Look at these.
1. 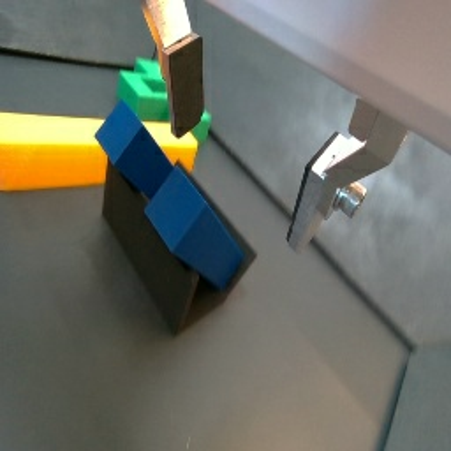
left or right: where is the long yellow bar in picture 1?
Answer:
left
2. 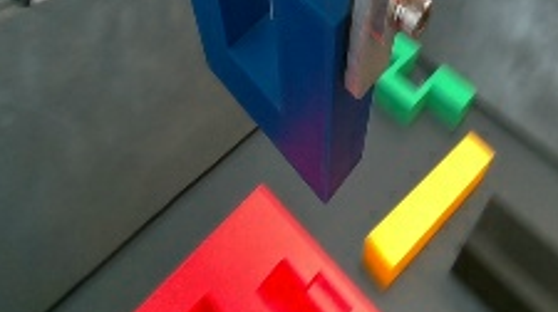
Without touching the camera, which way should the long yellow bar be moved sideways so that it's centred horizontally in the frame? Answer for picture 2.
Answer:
left
